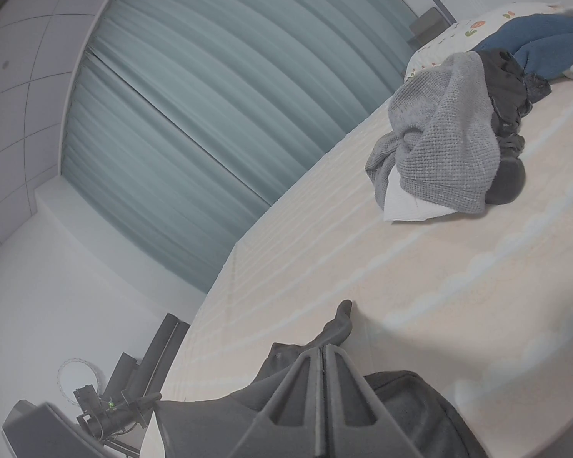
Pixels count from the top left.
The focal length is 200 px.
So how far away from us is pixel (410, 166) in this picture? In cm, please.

15.4 cm

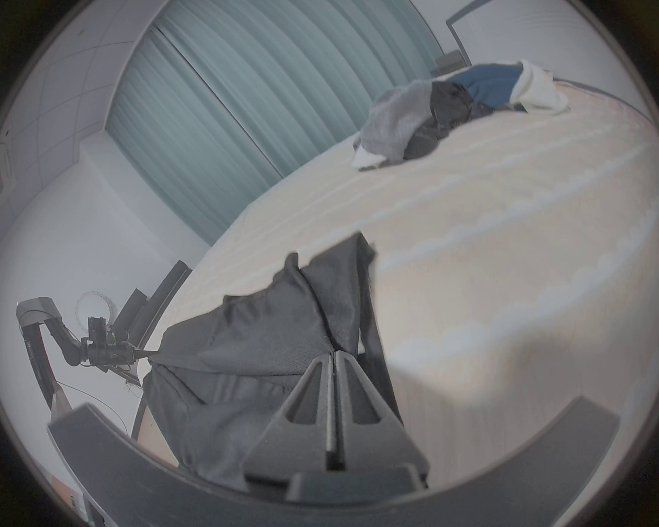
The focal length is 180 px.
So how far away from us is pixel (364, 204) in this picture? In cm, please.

23.3 cm

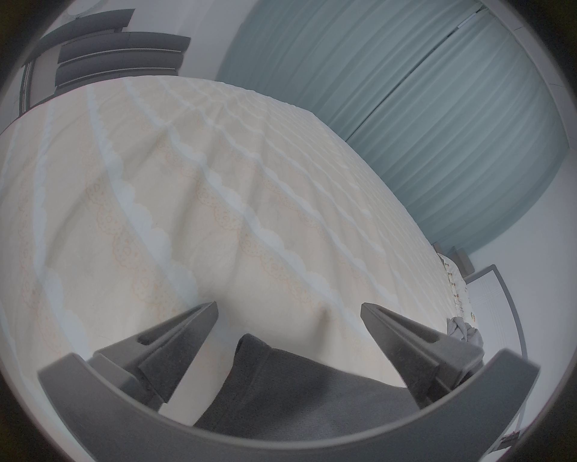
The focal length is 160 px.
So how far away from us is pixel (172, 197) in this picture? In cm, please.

10.4 cm

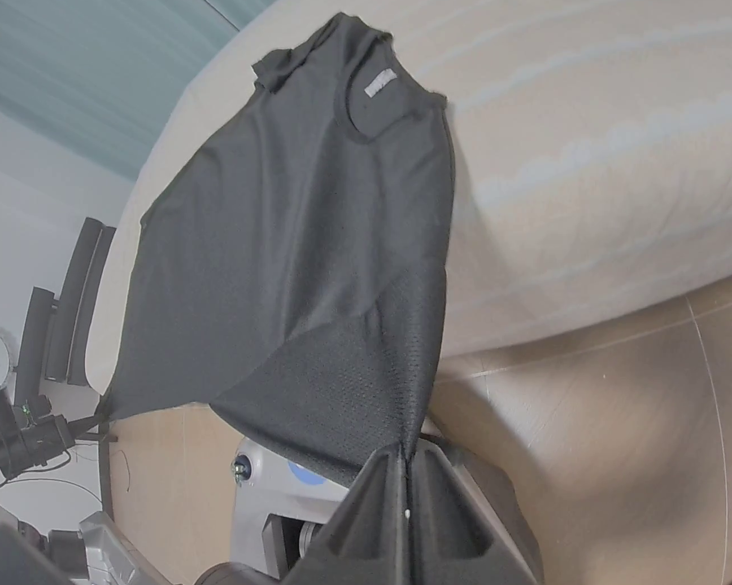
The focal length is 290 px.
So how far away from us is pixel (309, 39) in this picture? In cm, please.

34.8 cm

